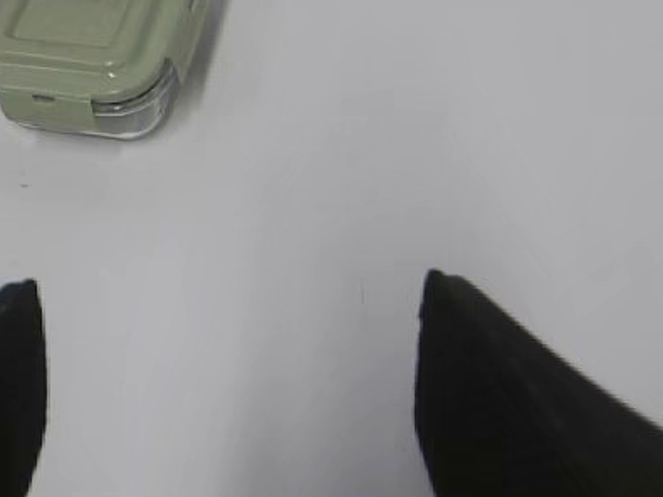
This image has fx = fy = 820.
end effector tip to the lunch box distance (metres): 0.299
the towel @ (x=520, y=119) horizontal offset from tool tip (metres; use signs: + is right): Towel not visible
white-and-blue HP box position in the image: Can't see any white-and-blue HP box
